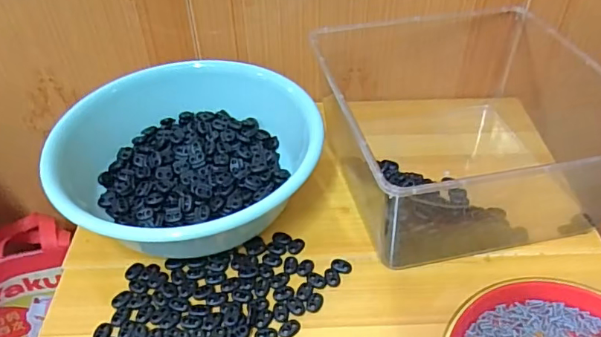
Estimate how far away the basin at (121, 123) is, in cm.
56.9
